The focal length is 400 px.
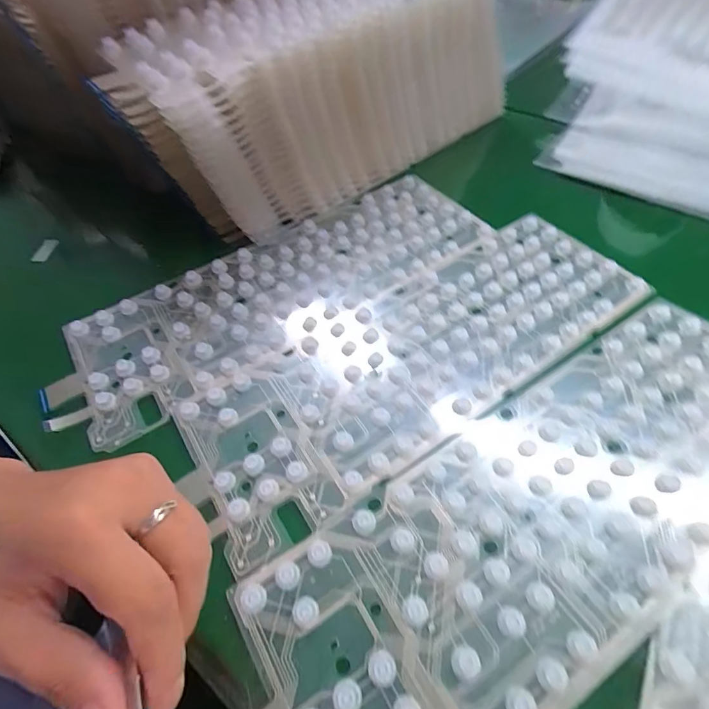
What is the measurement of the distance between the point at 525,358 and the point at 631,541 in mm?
120

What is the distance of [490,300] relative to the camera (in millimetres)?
313

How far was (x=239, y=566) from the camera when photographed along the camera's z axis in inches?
8.29

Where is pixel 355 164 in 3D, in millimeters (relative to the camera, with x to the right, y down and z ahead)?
(1, -191, 404)

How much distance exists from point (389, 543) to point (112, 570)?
131mm

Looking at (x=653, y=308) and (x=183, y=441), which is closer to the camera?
(x=183, y=441)

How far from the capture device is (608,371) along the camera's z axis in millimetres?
270

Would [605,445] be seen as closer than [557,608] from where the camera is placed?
No

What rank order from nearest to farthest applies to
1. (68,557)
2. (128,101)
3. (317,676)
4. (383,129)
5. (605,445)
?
(68,557) → (317,676) → (605,445) → (128,101) → (383,129)

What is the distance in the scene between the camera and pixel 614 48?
0.451 meters

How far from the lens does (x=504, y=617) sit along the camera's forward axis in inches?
7.64

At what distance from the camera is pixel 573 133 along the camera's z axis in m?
0.438

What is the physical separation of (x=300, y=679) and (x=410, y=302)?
24.1 centimetres

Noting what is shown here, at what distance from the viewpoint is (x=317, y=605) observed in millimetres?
199

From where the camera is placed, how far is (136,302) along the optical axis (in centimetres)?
32.4

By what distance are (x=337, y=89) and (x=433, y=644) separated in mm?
407

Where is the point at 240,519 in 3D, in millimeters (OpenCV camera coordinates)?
(-63, 92, 223)

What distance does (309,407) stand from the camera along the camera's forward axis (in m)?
0.262

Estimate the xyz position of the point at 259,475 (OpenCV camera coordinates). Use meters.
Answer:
(-0.056, 0.072, 0.238)

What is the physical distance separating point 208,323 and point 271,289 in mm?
57

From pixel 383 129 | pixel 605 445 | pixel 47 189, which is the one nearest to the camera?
pixel 605 445

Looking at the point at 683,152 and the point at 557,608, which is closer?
the point at 557,608

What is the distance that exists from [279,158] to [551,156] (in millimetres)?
290
